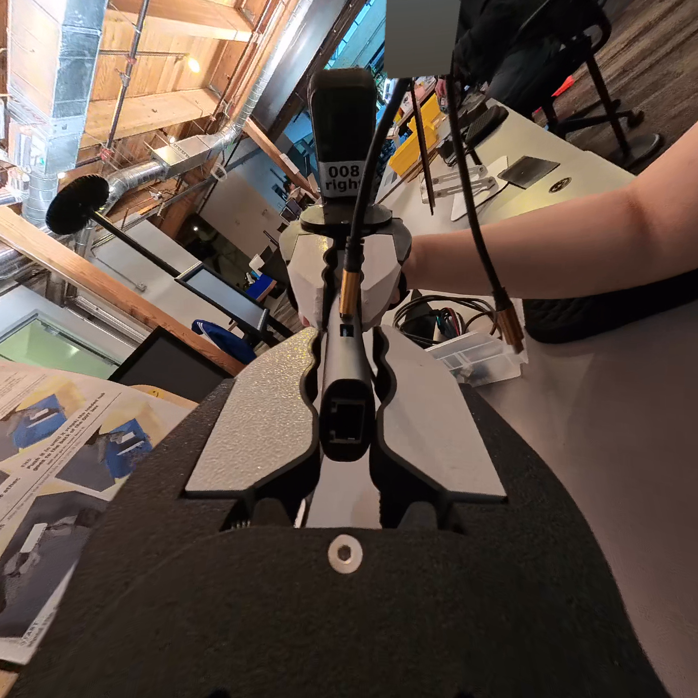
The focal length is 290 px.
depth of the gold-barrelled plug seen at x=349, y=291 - 4.8in
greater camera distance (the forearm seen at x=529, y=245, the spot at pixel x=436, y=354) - the spot at pixel x=436, y=354
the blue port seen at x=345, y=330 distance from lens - 4.3in
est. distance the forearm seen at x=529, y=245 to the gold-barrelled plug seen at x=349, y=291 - 9.8in
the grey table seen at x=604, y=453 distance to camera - 9.9in
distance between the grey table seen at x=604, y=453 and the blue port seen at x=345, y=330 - 11.0in
